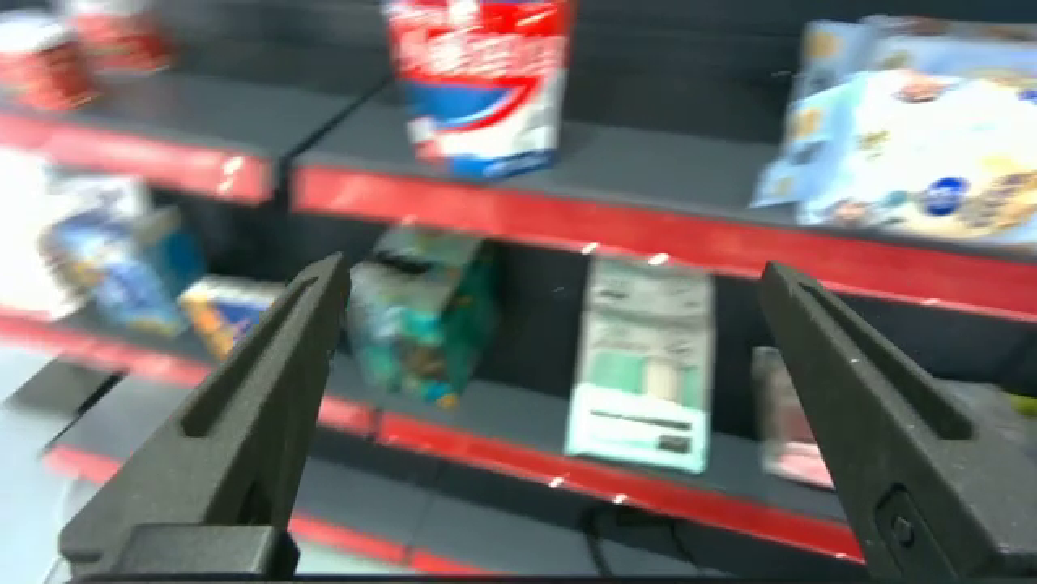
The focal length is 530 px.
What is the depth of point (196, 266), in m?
0.810
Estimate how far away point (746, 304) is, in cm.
76.9
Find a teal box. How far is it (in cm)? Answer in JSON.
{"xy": [132, 258], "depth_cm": 70.9}
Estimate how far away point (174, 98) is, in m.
0.557
